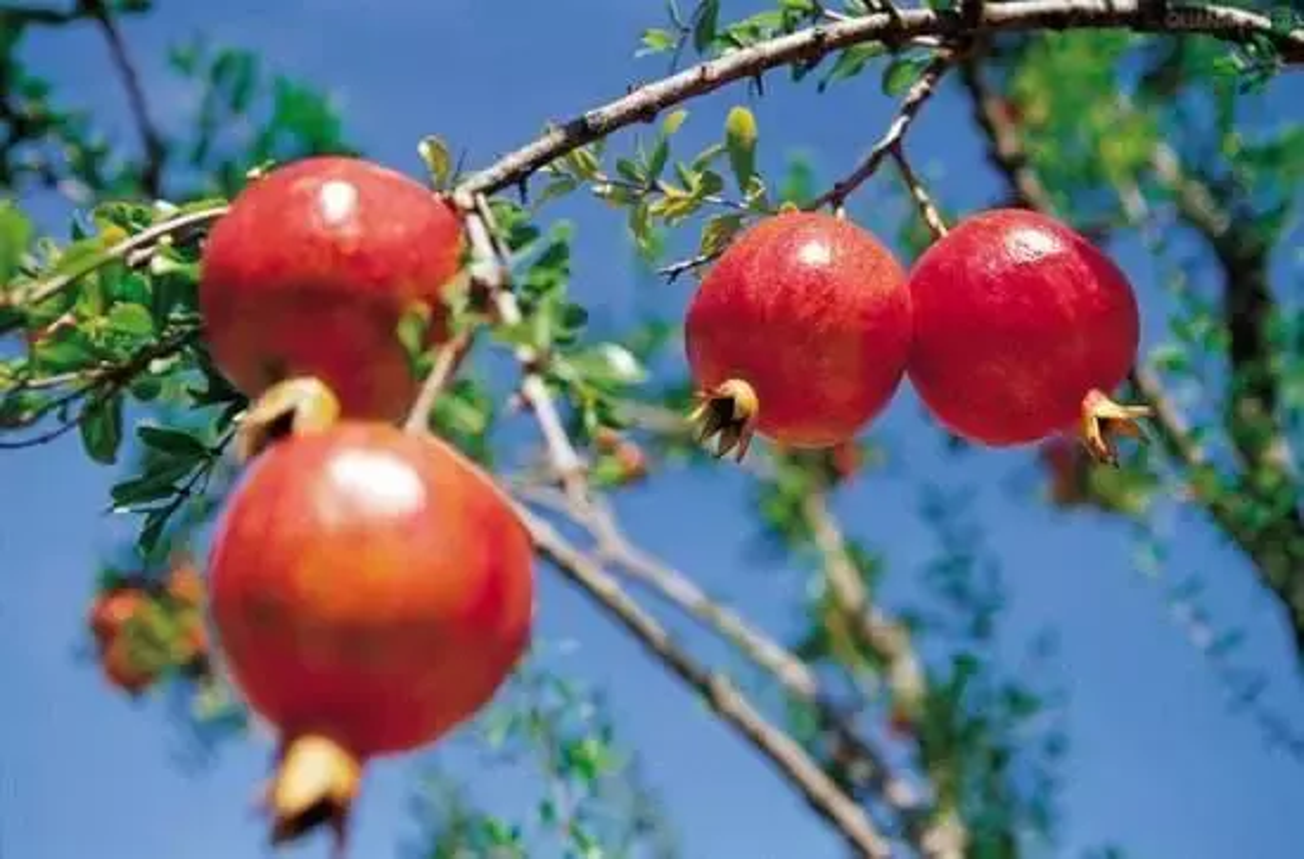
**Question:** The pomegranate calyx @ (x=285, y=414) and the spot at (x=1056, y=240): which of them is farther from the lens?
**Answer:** spot at (x=1056, y=240)

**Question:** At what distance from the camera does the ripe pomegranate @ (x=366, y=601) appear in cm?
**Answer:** 67.5

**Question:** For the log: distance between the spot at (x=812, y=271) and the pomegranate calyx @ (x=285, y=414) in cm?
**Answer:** 24.0

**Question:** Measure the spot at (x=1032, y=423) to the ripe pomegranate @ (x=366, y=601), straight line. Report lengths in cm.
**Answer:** 34.5

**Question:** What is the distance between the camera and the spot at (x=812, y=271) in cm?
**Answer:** 90.7

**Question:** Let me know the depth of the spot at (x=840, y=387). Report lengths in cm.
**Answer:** 90.4

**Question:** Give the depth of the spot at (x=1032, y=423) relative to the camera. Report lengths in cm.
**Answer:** 94.8

